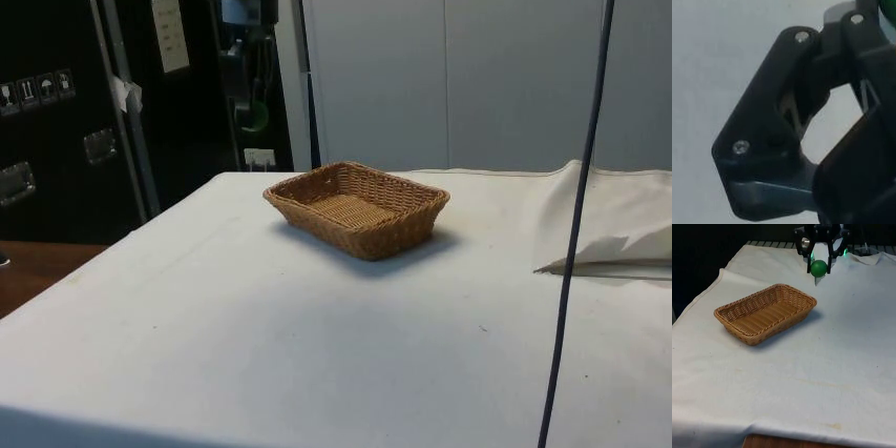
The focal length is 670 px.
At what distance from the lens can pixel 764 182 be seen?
0.498ft

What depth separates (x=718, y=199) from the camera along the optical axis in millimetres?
630

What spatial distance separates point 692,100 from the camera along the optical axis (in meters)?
0.563

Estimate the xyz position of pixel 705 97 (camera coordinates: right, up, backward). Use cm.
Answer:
(-6.4, 1.2, -56.1)

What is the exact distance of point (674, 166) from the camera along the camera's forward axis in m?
0.608

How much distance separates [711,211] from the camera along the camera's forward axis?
639 mm

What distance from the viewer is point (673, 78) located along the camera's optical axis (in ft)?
1.810

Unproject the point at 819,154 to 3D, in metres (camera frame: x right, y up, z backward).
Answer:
(0.031, -0.037, -0.588)

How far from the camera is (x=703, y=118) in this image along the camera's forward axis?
57.4 cm

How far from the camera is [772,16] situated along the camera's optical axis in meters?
0.512

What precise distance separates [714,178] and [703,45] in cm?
13.9

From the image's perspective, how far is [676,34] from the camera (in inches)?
20.73

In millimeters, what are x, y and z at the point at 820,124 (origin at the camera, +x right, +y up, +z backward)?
(31, -11, -571)
